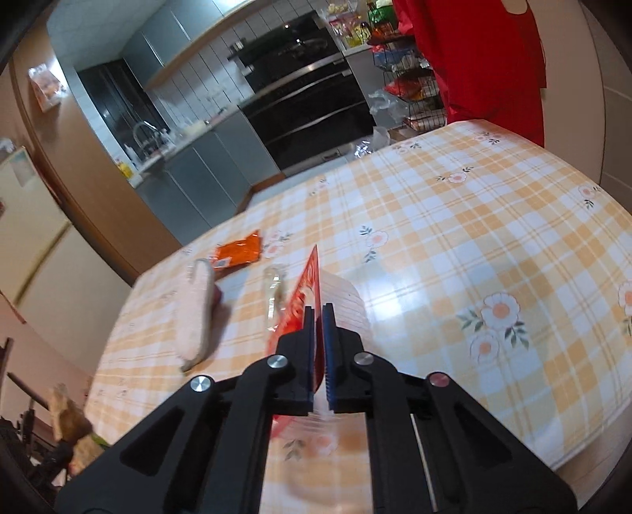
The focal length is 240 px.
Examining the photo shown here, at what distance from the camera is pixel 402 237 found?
287 mm

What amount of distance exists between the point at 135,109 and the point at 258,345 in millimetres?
2845

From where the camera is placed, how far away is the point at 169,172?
4.137ft

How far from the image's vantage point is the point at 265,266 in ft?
1.244

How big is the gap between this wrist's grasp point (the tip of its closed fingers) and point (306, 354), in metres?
0.043

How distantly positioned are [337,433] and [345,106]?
1920mm

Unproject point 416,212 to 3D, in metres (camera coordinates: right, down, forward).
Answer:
(0.135, -0.055, 0.305)

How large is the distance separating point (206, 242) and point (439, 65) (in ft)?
2.291

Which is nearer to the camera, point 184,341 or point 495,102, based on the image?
point 184,341

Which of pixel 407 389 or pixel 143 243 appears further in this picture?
pixel 143 243

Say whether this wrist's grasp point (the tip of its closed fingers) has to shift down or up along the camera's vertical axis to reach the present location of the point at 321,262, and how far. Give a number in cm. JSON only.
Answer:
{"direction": "up", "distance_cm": 2.4}

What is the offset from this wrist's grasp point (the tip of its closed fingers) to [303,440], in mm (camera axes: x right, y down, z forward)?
(-13, 129, 39)

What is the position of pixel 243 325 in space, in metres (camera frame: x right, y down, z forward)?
(-0.099, 0.097, 0.307)

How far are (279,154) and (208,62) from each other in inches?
54.50

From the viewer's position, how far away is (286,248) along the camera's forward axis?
389mm

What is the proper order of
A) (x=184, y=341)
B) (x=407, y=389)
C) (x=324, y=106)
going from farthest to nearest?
1. (x=324, y=106)
2. (x=184, y=341)
3. (x=407, y=389)

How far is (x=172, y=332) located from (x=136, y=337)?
0.183 metres

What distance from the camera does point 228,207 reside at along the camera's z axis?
5.831ft

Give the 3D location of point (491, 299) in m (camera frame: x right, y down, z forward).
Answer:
(0.160, 0.043, 0.178)

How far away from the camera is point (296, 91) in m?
1.528

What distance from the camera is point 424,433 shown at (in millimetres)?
54

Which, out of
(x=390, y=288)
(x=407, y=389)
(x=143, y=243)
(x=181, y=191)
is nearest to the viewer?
(x=407, y=389)

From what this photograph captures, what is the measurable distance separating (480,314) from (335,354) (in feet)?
0.547

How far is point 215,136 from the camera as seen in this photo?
1776mm

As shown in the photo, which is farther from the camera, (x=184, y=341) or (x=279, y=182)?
(x=279, y=182)

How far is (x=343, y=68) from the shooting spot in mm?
1374

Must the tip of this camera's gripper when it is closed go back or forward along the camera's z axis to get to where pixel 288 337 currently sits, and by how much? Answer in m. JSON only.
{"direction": "back", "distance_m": 0.032}
